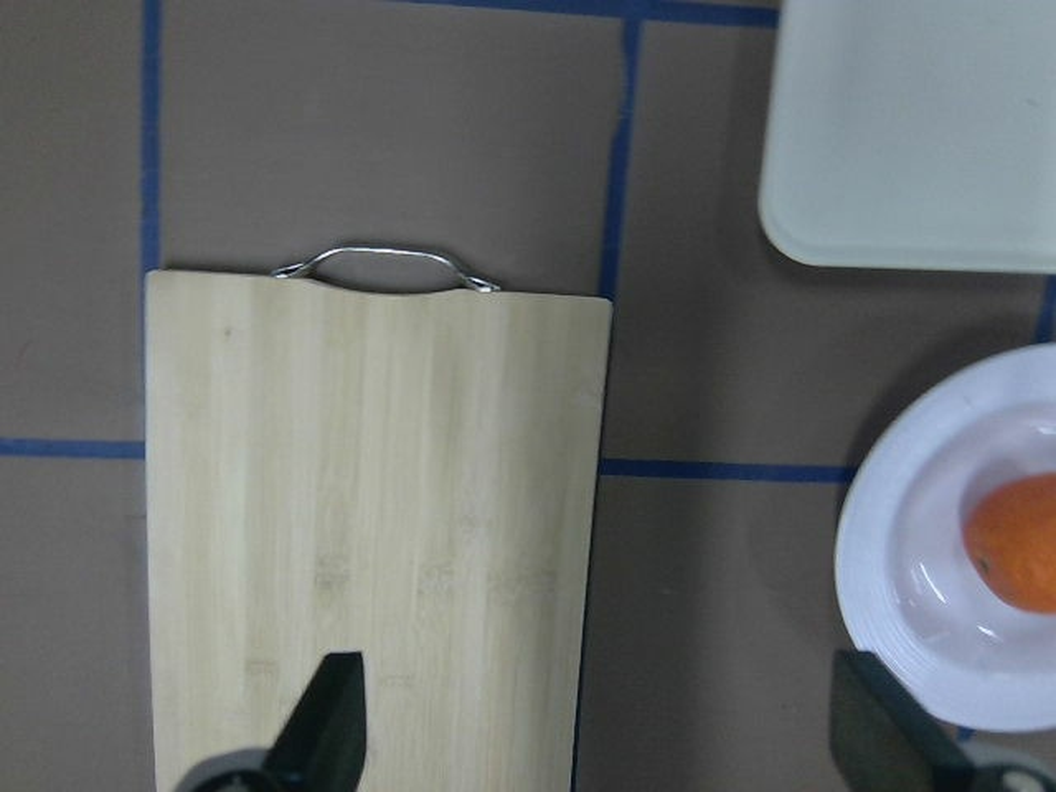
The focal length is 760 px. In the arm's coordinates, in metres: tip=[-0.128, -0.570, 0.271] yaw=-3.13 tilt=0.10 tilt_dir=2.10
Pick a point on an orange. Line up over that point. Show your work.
Orange: pixel (1010, 532)
Going straight down, the gripper lands at: (532, 413)
Error right in the image: about 0.250 m
Error up in the image: about -0.060 m
Image right, in the arm's axes = (cos(yaw), sin(yaw)) = (cos(-3.13), sin(-3.13)) = (-1.000, -0.012)
Image up, in the arm's axes = (-sin(yaw), cos(yaw)) = (0.012, -1.000)
Move = error right * image right + error up * image up = 0.250 * (-1.000, -0.012) + (-0.060) * (0.012, -1.000) = (-0.251, 0.057) m
Target = tip + move = (-0.128, -0.570) + (-0.251, 0.057) = (-0.379, -0.513) m
Distance to move = sqrt((-0.251)^2 + 0.057^2) = 0.257 m
Lined up before moving (within 0.02 m)? 0.257 >= 0.02, so no
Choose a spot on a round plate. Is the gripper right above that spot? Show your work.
Round plate: pixel (974, 659)
Going straight down, the gripper lands at: (532, 413)
Error right in the image: about 0.259 m
Error up in the image: about -0.151 m
Image right, in the arm's axes = (cos(yaw), sin(yaw)) = (cos(-3.13), sin(-3.13)) = (-1.000, -0.012)
Image up, in the arm's axes = (-sin(yaw), cos(yaw)) = (0.012, -1.000)
Move = error right * image right + error up * image up = 0.259 * (-1.000, -0.012) + (-0.151) * (0.012, -1.000) = (-0.261, 0.148) m
Target = tip + move = (-0.128, -0.570) + (-0.261, 0.148) = (-0.389, -0.422) m
Distance to move = sqrt((-0.261)^2 + 0.148^2) = 0.300 m
Lined up (within 0.02 m)? 0.300 >= 0.02, so no
